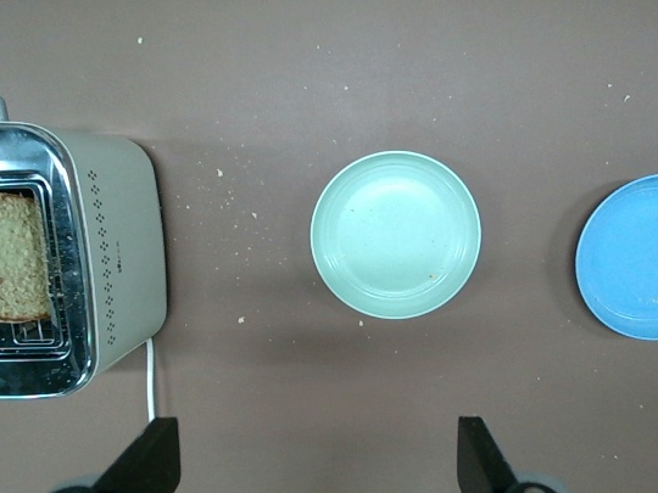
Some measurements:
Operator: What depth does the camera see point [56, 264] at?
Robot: I'd estimate 41.5 cm.
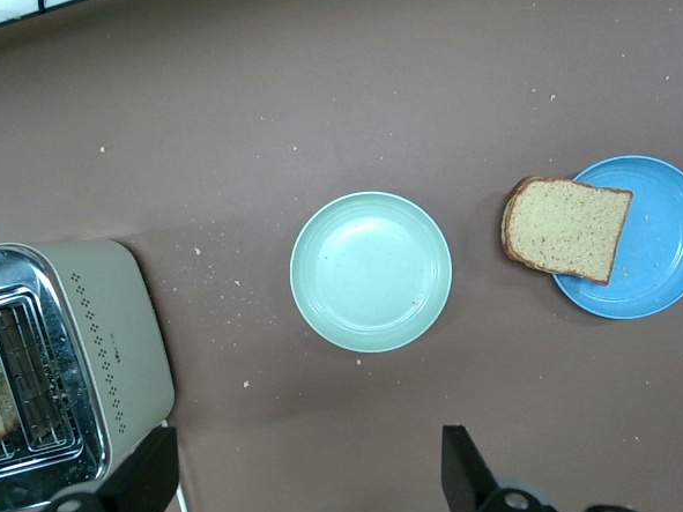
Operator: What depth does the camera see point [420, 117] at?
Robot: I'd estimate 56.1 cm.
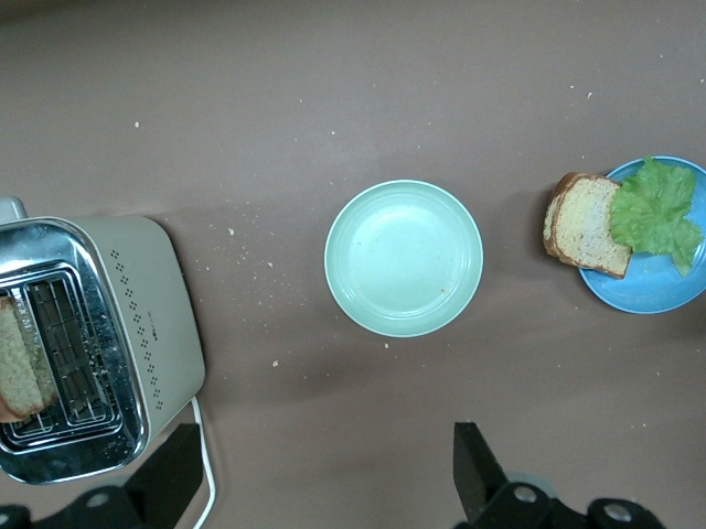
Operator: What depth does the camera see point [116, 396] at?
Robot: I'd estimate 39.1 cm.
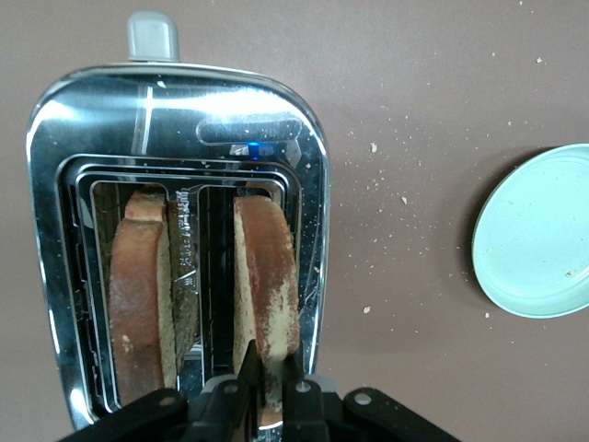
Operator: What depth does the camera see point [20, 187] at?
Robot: I'd estimate 34.4 cm.
